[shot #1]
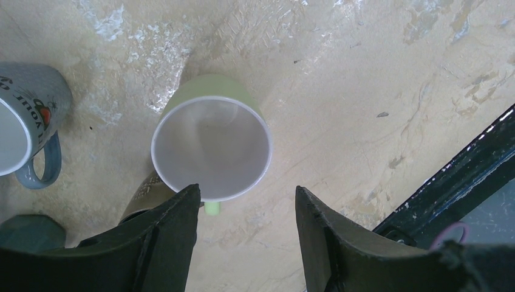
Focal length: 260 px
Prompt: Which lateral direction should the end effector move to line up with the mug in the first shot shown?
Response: left

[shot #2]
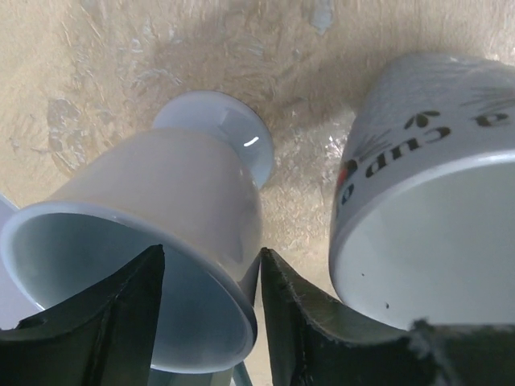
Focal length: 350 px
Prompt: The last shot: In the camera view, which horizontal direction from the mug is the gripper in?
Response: right

